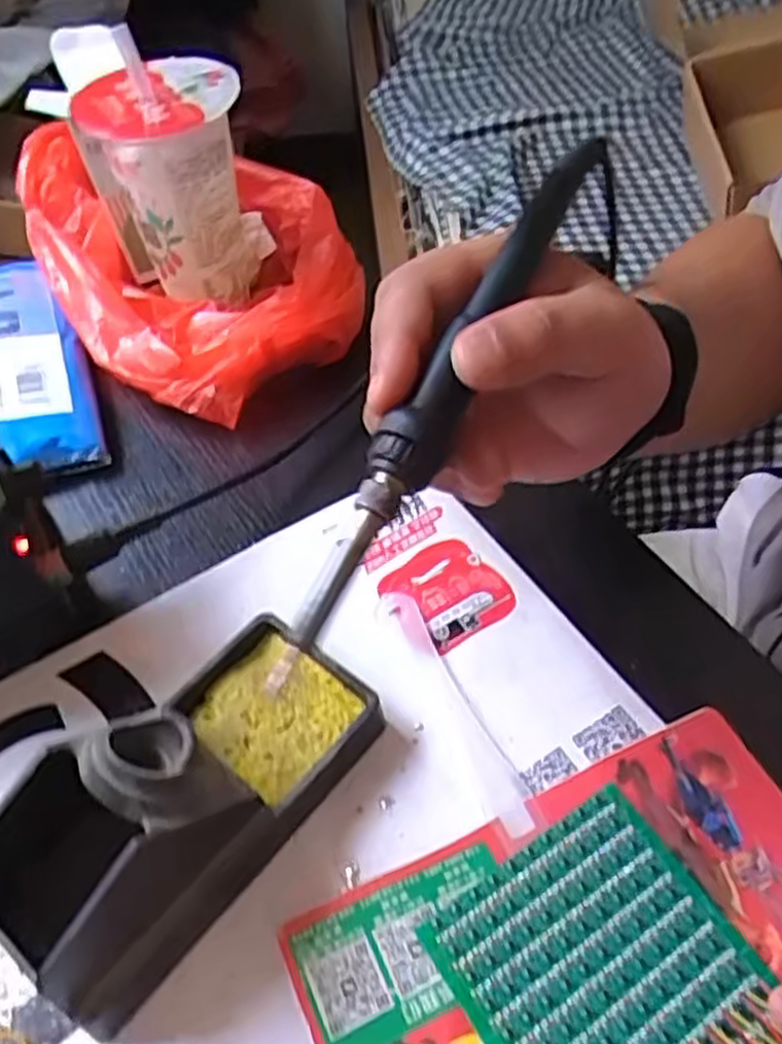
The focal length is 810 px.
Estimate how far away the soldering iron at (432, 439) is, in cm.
23.7
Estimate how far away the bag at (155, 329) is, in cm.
52.5
